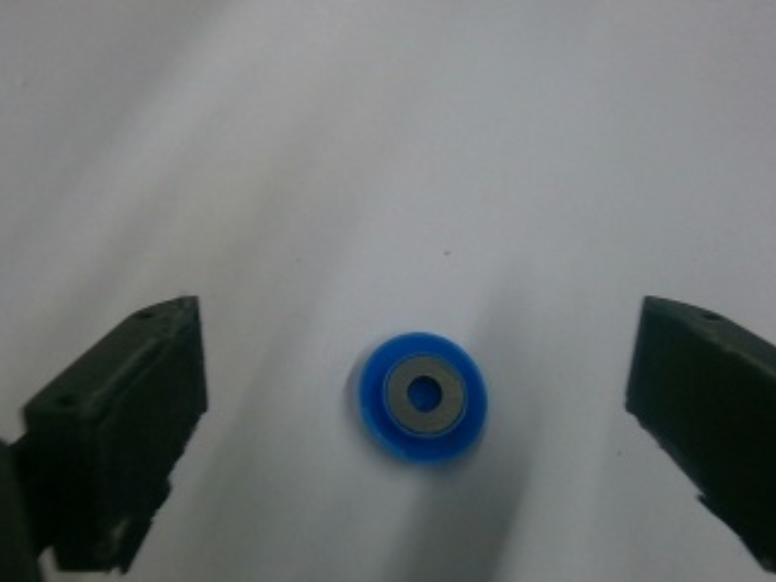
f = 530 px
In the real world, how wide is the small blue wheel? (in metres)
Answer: 0.029 m
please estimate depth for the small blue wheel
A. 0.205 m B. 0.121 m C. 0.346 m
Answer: B
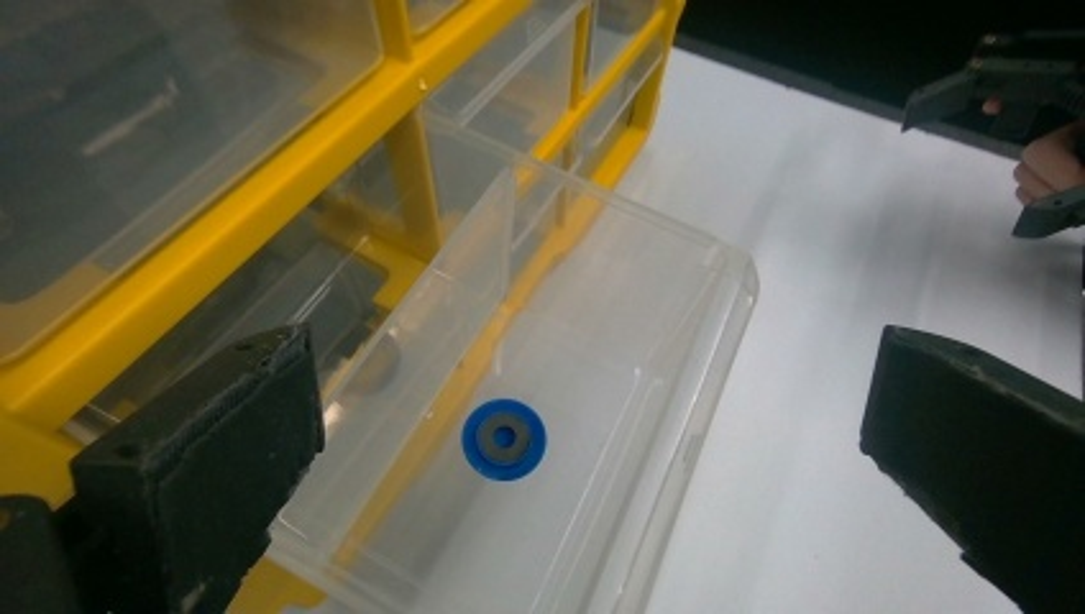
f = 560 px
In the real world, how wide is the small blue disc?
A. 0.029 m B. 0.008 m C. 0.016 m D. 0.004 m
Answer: A
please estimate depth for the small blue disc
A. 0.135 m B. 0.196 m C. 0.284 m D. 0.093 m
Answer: B
